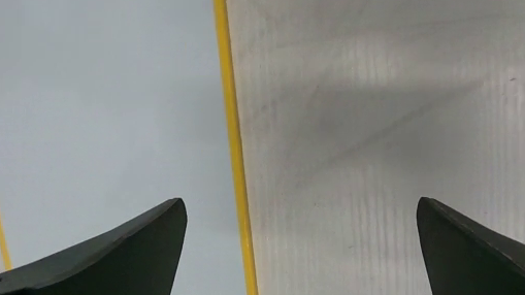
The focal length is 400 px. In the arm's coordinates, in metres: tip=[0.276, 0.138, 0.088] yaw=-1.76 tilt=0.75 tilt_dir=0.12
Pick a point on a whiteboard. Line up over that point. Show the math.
Whiteboard: at (103, 108)
Spot straight below the gripper: (342, 168)
Gap right in the image ≈ -0.160 m
Gap up in the image ≈ 0.032 m
Image right, in the arm's axes = (cos(yaw), sin(yaw)) = (cos(-1.76), sin(-1.76)) = (-0.188, -0.982)
Image up, in the arm's axes = (-sin(yaw), cos(yaw)) = (0.982, -0.188)
Move = gap right × image right + gap up × image up = -0.160 × (-0.188, -0.982) + 0.032 × (0.982, -0.188) = (0.062, 0.151) m
Goal = tip + move = (0.276, 0.138) + (0.062, 0.151) = (0.338, 0.289) m
Length of the move = √(0.062² + 0.151²) = 0.163 m
Lined up to begin with (within 0.02 m)? 0.163 ≥ 0.02, so no
